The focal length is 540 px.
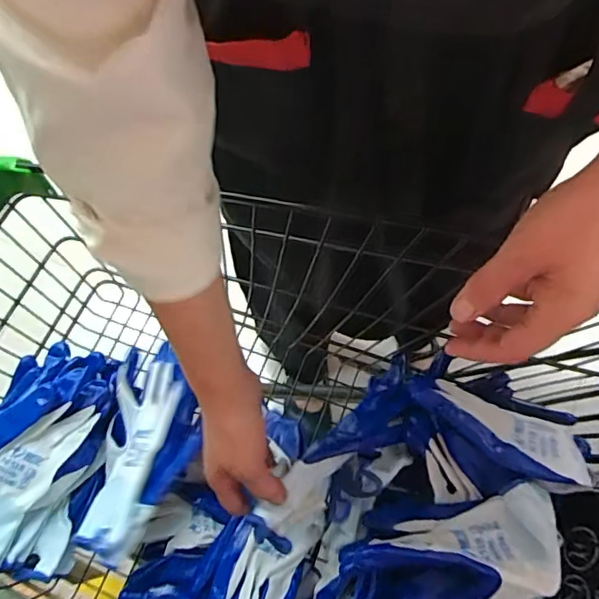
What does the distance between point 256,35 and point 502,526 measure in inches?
16.87

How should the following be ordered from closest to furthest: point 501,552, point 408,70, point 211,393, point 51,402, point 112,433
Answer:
point 408,70, point 211,393, point 501,552, point 51,402, point 112,433

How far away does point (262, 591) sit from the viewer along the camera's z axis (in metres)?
0.547

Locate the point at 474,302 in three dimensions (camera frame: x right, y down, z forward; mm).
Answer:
(102, 2, 316)

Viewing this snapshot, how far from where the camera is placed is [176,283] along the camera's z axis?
0.352 meters

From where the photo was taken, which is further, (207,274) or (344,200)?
(344,200)

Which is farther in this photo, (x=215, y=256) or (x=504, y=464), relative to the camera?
(x=504, y=464)

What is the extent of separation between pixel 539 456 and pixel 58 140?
18.14 inches

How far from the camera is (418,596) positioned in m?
0.468

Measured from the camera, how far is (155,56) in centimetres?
25.2

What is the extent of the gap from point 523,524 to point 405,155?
1.061ft

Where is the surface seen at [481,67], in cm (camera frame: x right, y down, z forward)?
(12.1, -15.4, 36.1)

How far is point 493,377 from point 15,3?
0.535 m

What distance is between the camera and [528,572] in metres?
0.427

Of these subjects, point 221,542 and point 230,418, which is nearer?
point 230,418

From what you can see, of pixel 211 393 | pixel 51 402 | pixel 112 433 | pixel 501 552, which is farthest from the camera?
pixel 112 433

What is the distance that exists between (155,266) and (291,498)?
231 millimetres

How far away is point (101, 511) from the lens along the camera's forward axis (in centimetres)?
55.7

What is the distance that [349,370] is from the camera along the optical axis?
115.3 cm

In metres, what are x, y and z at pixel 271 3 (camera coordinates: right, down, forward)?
(-0.017, -0.175, 0.321)

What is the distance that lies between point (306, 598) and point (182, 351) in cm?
34.9

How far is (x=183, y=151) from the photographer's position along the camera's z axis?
30.7 centimetres

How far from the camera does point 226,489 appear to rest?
17.04 inches
